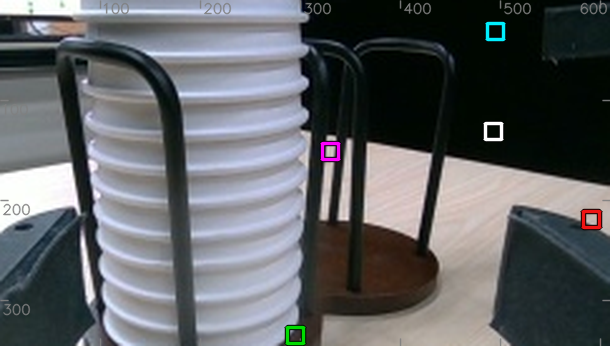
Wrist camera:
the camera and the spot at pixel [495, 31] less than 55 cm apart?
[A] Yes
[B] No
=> [B]
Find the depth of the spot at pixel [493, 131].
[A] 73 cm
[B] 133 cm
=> [B]
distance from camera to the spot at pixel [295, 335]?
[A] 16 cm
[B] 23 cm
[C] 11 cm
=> [B]
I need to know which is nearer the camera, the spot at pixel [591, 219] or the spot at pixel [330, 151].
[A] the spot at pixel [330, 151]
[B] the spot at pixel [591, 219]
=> [B]
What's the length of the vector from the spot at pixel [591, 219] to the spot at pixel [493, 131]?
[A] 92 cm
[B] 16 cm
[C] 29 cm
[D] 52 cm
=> [A]
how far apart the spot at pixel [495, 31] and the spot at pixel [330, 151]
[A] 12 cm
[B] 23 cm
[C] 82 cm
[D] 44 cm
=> [C]
